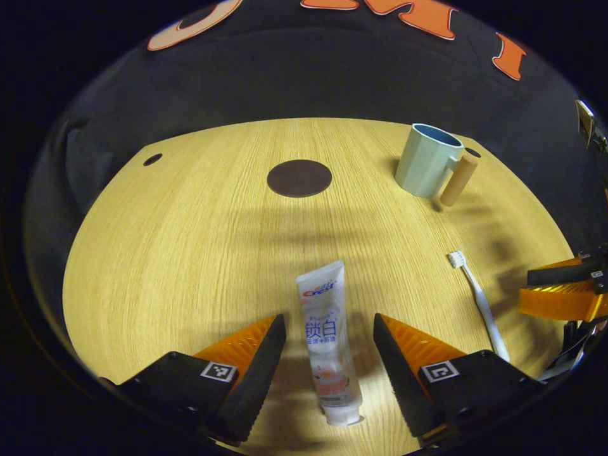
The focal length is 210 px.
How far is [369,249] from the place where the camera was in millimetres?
209

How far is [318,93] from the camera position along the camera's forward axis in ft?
1.335

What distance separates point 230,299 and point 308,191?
0.181 m

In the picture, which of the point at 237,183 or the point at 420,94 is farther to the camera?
the point at 420,94

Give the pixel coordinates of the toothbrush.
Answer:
(477, 301)

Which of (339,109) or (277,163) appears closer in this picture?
(277,163)

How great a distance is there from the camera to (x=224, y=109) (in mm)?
419

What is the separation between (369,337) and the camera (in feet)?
0.484

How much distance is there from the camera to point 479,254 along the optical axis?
19.5cm

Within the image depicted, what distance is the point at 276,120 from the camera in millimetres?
468

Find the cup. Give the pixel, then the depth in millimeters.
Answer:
[428, 159], 215 millimeters

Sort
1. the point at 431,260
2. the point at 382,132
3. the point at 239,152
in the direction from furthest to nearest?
the point at 382,132
the point at 239,152
the point at 431,260

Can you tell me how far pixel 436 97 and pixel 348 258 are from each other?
59.5cm

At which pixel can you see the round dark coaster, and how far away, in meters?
(299, 178), 0.288 meters

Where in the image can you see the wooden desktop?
(190,240)

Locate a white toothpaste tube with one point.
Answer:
(327, 339)

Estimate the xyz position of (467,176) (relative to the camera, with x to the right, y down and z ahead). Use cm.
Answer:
(19.2, -7.3, 17.4)

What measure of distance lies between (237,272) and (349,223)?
0.141 metres

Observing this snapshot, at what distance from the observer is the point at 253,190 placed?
275 millimetres

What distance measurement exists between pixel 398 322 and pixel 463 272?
14.1cm

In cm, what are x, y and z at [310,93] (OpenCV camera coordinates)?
(0.1, -39.1, 40.6)

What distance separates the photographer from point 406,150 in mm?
242
